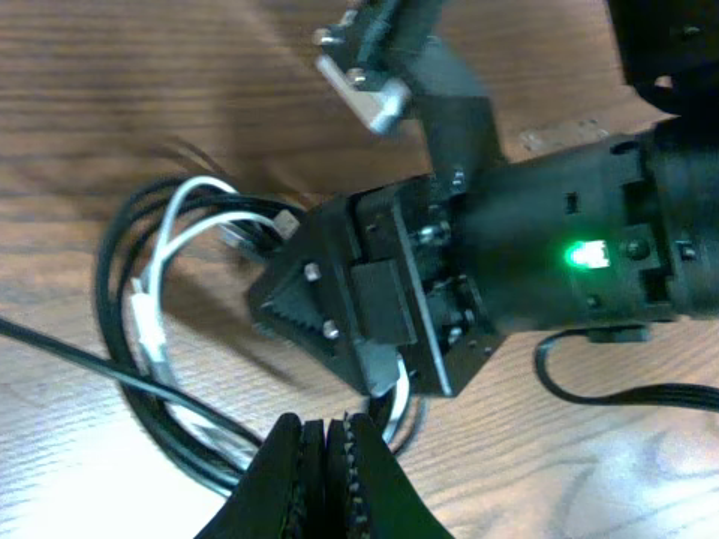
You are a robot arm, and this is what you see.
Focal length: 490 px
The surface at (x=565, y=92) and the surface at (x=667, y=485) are 30.2 cm apart.
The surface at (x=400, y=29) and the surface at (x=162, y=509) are 22.8 cm apart.
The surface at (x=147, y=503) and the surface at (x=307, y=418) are 8.6 cm apart.
